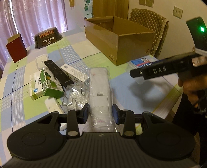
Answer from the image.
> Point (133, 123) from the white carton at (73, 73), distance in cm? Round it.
approximately 26 cm
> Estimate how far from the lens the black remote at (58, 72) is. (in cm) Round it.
approximately 31 cm
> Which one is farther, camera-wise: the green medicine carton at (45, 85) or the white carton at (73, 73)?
the white carton
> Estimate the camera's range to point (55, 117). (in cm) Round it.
approximately 8 cm
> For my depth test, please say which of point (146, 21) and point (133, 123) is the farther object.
point (146, 21)
